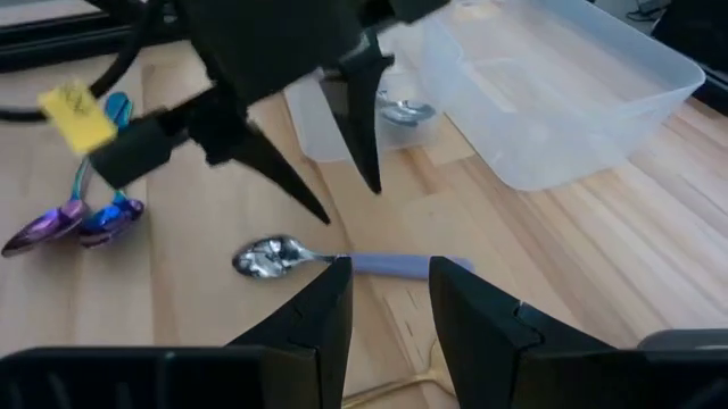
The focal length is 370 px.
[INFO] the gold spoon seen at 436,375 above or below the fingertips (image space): below
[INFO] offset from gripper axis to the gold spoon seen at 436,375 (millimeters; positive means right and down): +32, +108
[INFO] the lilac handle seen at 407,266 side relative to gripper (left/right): right
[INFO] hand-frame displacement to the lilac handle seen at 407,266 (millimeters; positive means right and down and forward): +21, +72, +127
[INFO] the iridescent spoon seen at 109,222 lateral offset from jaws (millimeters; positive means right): -188
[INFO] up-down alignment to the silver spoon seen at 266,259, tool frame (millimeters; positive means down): +70
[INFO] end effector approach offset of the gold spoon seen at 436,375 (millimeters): 66
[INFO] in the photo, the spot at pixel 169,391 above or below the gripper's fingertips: below
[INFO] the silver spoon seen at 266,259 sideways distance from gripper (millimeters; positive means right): -77
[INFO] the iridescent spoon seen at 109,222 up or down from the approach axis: down
